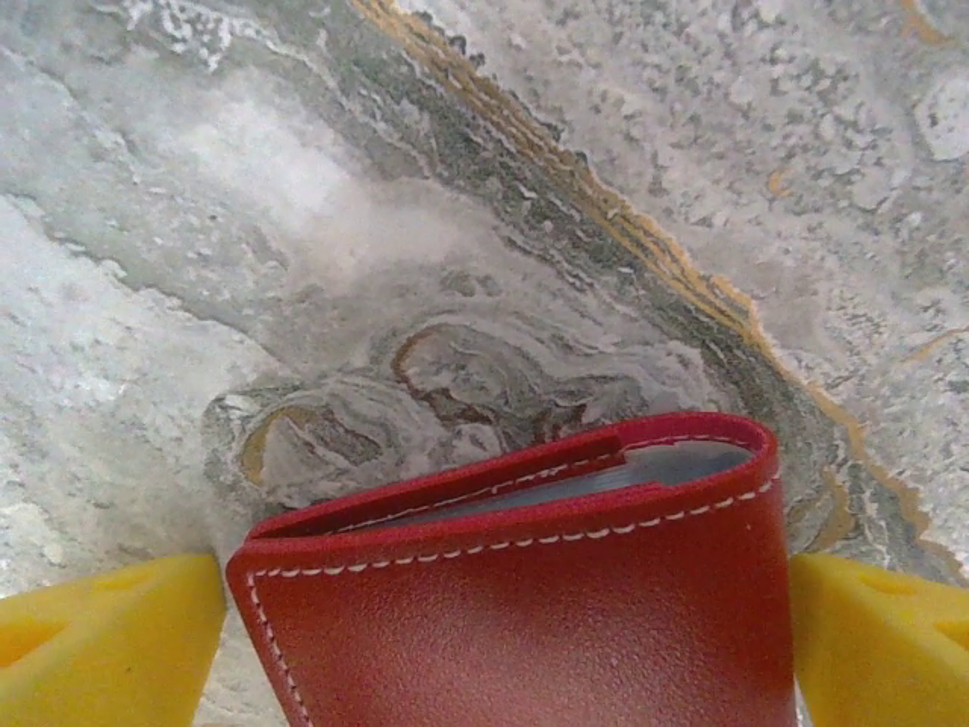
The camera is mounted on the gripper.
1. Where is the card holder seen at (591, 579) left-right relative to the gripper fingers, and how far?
0.01 m right
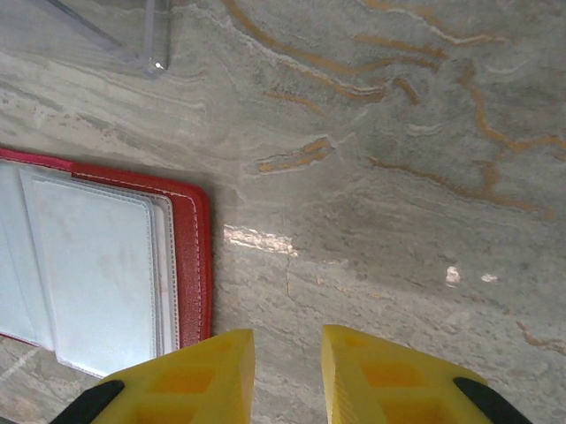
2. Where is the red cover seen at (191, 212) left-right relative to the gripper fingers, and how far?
0.03 m left
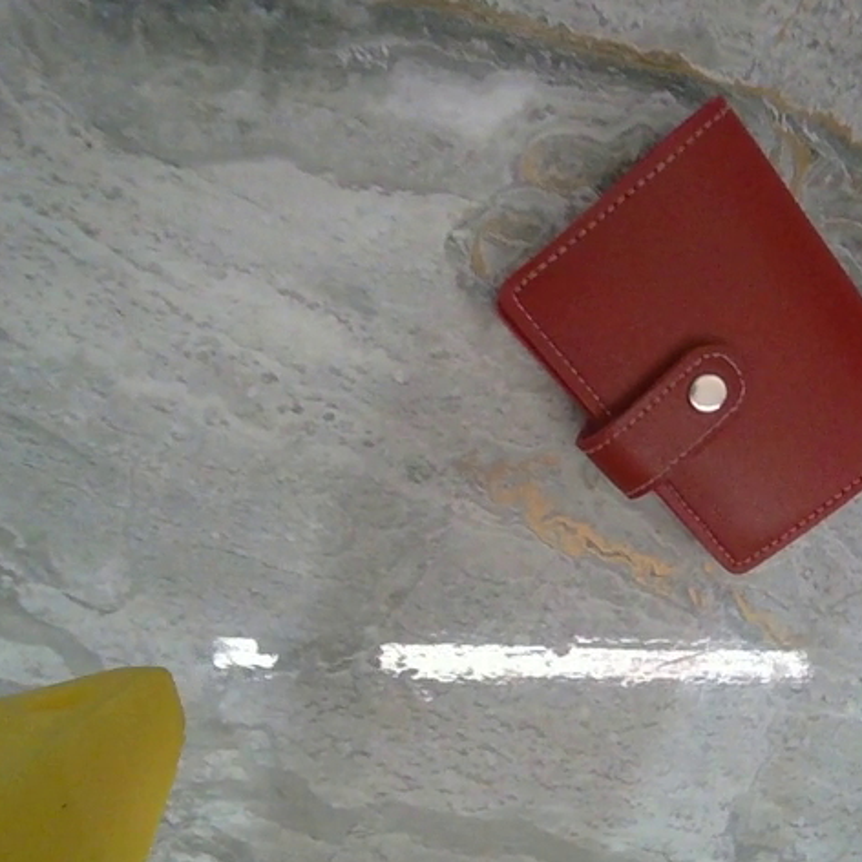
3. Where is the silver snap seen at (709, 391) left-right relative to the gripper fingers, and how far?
0.05 m right
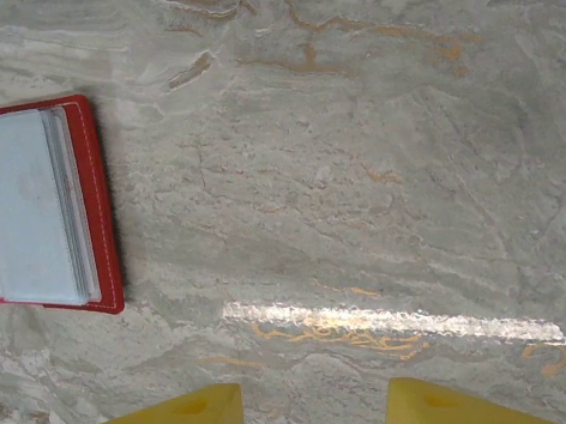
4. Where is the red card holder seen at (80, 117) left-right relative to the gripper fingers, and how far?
0.10 m left
